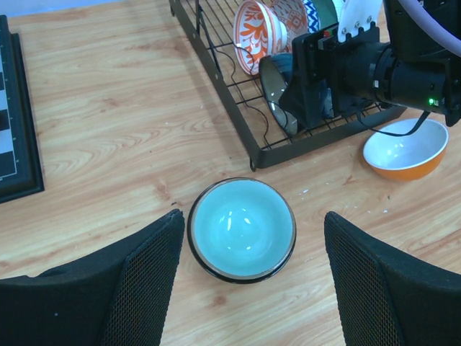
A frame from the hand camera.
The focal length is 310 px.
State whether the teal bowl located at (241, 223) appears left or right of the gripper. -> left
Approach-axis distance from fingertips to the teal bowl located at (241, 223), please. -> 12.9 centimetres
